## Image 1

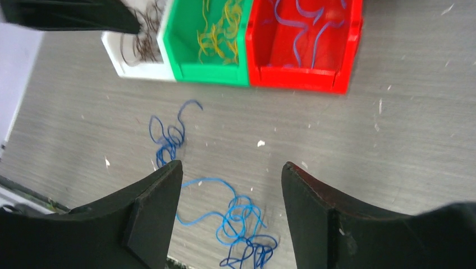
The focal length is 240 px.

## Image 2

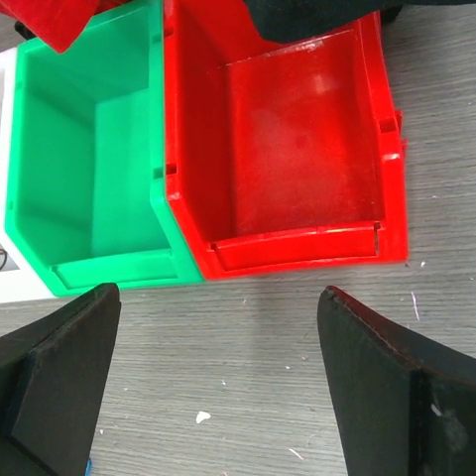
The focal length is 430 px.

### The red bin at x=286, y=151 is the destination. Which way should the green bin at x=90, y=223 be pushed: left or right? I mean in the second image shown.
Right

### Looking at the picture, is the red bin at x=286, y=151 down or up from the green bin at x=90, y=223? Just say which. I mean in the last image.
Up

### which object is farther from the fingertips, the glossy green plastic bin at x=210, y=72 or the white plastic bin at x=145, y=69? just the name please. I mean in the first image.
The white plastic bin

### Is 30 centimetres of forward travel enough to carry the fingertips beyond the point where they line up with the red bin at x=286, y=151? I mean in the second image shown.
Yes

